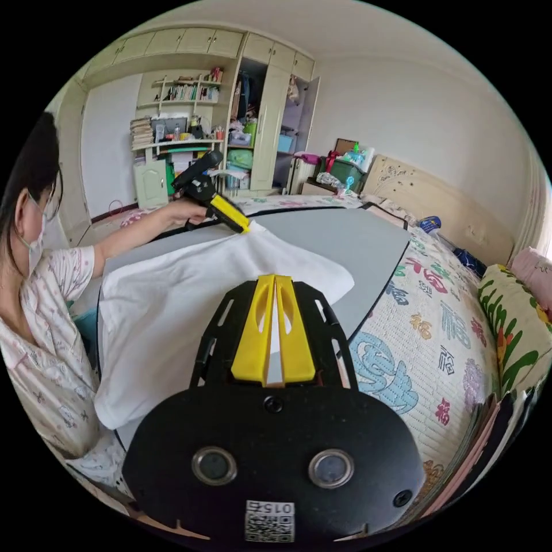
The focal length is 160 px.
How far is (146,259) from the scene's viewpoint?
0.496m

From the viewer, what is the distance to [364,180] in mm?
3239

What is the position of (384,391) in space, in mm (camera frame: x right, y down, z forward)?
(287, 291, 301)

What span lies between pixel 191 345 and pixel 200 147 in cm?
474.2

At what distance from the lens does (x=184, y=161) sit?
326.2 cm

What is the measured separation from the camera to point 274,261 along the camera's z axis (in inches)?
20.69

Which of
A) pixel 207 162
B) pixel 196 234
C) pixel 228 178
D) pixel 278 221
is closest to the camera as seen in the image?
pixel 207 162

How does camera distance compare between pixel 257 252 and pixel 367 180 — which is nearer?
pixel 257 252

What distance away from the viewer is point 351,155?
111.88 inches

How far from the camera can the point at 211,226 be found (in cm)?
74.6

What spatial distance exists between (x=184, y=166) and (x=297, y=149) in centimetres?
354.2

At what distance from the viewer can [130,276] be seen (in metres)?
0.420

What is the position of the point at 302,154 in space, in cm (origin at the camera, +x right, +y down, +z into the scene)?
(74.9, -325.5, 346.1)

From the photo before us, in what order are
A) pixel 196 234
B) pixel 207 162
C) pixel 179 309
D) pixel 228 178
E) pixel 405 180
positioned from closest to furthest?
pixel 179 309 → pixel 207 162 → pixel 196 234 → pixel 405 180 → pixel 228 178

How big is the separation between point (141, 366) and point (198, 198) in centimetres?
61.1

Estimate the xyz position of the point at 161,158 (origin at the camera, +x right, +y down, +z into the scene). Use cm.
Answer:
(-281.6, -303.9, 277.9)

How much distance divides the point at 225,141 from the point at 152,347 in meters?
4.749

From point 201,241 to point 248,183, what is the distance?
4.801 m

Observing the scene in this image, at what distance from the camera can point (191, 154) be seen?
3.284 metres

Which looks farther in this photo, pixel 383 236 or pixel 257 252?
pixel 383 236

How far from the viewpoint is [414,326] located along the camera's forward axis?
470mm

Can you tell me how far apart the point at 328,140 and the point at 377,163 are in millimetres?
1627

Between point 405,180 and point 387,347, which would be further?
point 405,180
